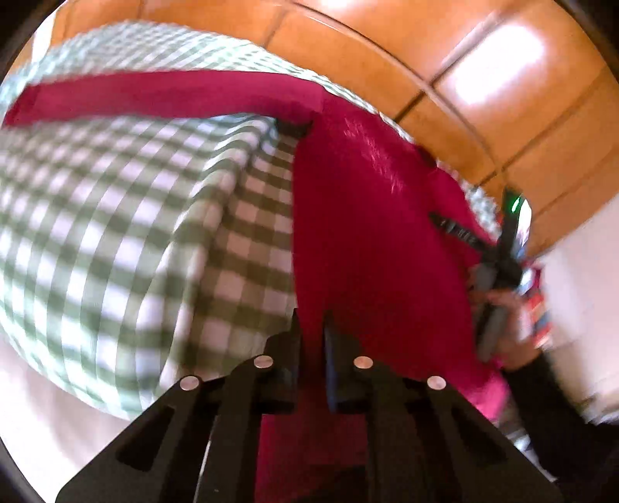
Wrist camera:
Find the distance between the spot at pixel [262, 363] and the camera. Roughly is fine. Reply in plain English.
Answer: Roughly 8 cm from the viewpoint.
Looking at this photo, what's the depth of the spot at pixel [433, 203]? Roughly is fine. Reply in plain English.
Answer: Roughly 30 cm from the viewpoint.
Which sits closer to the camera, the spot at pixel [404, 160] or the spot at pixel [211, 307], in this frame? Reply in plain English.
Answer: The closer one is the spot at pixel [211, 307].
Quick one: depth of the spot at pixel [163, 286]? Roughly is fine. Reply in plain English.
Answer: Around 10 cm.
